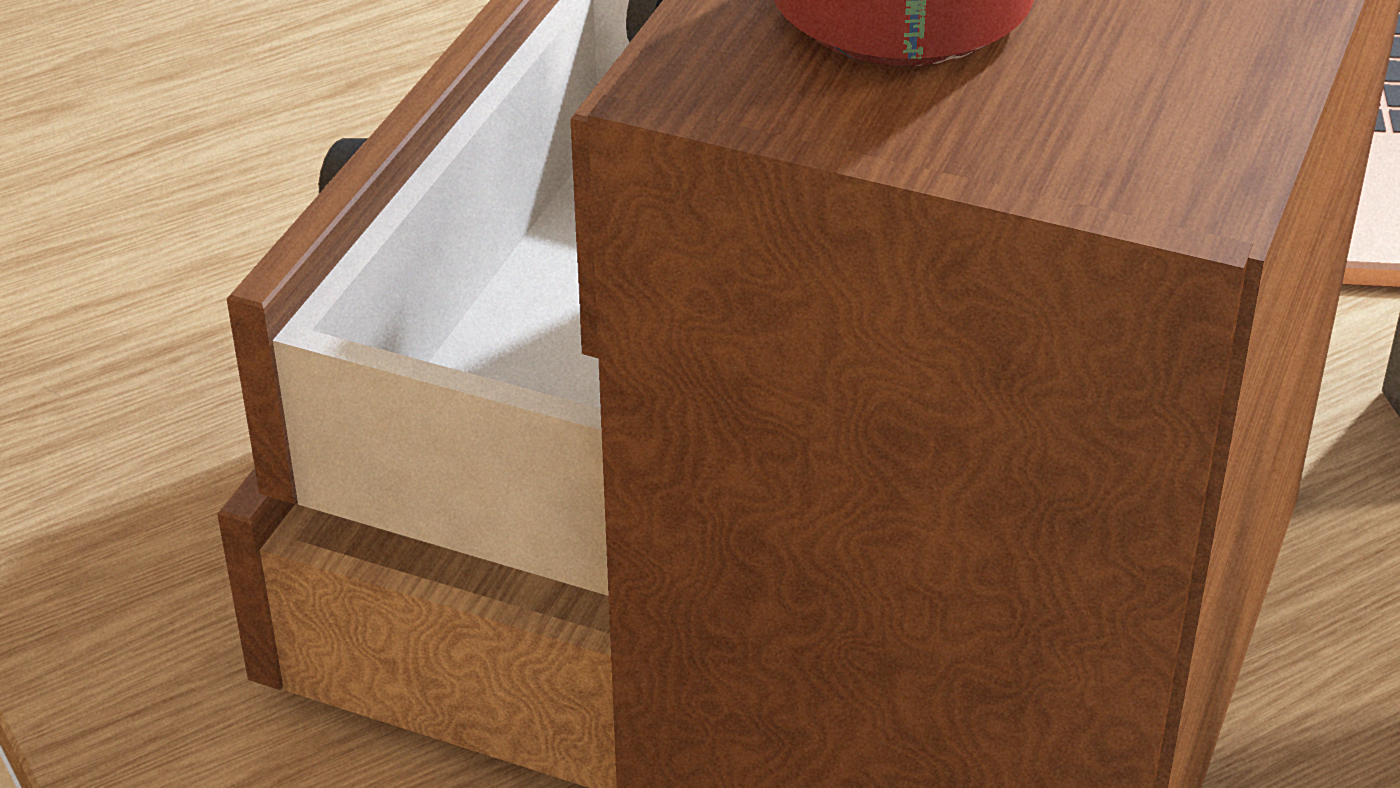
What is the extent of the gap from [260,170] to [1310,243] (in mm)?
523

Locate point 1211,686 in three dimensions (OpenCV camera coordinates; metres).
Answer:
(0.147, 0.084, 0.711)

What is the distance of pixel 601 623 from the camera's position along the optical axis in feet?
2.69

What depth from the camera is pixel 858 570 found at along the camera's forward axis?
2.101 ft

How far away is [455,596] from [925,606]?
0.17m

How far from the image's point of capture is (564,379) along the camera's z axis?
0.78m

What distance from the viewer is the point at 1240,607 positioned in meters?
0.74

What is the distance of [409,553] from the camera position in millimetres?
847

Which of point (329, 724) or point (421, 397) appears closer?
point (421, 397)

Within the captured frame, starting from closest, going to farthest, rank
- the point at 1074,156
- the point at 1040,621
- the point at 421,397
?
the point at 1074,156 → the point at 1040,621 → the point at 421,397

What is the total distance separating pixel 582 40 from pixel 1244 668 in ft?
1.00

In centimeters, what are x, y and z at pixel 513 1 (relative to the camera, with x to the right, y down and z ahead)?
(-6.1, -12.8, 80.7)

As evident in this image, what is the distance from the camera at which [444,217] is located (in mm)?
769

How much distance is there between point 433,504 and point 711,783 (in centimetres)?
11.5

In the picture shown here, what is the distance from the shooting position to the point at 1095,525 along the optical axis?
599 millimetres

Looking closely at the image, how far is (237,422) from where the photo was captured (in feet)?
3.01

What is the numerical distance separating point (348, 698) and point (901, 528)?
9.56 inches

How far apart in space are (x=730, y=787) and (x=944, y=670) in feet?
0.32

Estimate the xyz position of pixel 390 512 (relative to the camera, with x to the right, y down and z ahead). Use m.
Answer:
(-0.091, 0.035, 0.726)

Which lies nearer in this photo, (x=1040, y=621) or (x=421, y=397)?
(x=1040, y=621)

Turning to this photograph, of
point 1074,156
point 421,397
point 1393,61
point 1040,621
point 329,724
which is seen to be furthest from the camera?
point 1393,61

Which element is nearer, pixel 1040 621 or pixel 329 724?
pixel 1040 621

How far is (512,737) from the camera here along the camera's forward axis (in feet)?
2.53
